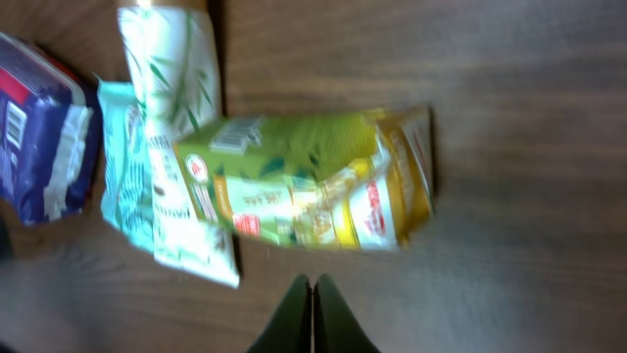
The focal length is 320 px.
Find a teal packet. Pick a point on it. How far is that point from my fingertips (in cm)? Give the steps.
Where the fingertips would meet: pixel (309, 291), depth ≈ 9.5 cm
Teal packet: pixel (127, 197), depth ≈ 24.3 cm
Forward = object depth − fingertip depth = 24.3 − 9.5 = 14.8 cm
Right of the fingertips ≈ -14.0 cm
Down from the fingertips ≈ -1.7 cm
Total distance = √(forward² + right² + down²) = √(14.8² + (-14.0)² + (-1.7)²) = 20.4 cm
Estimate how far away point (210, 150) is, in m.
0.167
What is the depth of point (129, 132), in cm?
22.4
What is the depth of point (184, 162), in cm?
17.5
